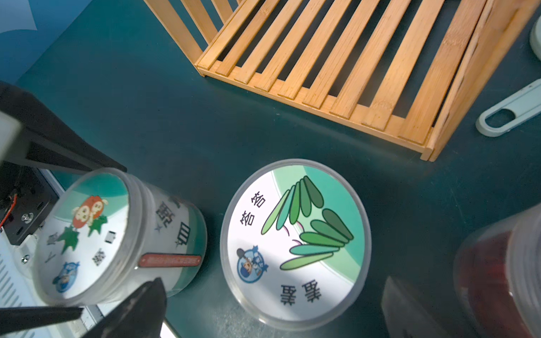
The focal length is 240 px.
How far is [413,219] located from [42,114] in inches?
10.95

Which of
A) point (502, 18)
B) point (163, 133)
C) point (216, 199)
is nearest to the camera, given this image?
point (502, 18)

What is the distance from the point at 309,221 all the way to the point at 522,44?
0.264 m

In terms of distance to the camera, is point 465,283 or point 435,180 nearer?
point 465,283

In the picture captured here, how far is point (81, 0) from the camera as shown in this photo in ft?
1.823

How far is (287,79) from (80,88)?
1.250ft

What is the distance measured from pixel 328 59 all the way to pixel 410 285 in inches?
8.22

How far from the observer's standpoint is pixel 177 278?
0.187m

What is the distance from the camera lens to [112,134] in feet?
1.112

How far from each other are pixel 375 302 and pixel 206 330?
14.1cm

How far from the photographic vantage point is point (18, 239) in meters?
0.308

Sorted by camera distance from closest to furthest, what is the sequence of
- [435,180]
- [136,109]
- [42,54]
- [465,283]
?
[465,283] < [435,180] < [136,109] < [42,54]

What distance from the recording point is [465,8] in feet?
0.751

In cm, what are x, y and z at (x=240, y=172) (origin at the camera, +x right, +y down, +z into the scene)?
(-3.2, 0.3, 25.6)

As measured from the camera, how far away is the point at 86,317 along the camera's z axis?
0.803 feet

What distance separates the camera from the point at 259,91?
0.267 metres

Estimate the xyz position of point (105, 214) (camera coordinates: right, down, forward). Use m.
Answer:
(-0.103, 0.026, 0.151)

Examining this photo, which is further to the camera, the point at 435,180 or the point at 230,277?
the point at 435,180

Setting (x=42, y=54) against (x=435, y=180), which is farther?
(x=42, y=54)

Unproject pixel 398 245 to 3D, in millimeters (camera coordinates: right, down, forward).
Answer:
(102, 56, 191)

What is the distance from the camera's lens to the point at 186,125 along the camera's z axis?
11.98 inches

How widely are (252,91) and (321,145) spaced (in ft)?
0.332

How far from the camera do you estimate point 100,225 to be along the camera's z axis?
0.149m
